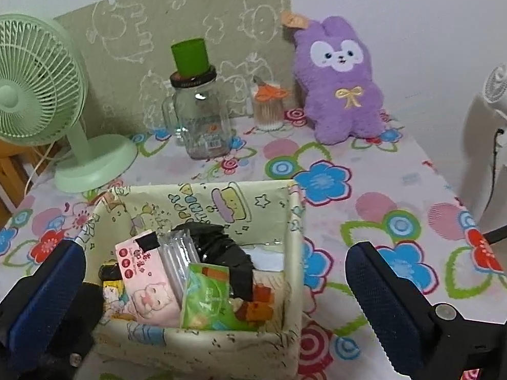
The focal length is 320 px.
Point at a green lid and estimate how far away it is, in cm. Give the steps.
Position in the image: (190, 54)
Edge pixels: (175, 62), (207, 53)
Apparent span = √((207 − 175)² + (62 − 53)²) = 33 px
Real span ≈ 4.9 cm
Depth = focal length × real span ÷ apparent span = 320 × 4.9 ÷ 33 = 47.5 cm
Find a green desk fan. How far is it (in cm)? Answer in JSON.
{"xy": [22, 72], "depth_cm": 35.2}
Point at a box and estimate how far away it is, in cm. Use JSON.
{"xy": [258, 213], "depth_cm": 29.7}
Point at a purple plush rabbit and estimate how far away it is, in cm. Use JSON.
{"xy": [332, 61], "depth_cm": 46.2}
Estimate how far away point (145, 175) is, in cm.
51.8
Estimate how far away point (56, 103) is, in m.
0.39
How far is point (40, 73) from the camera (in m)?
0.36
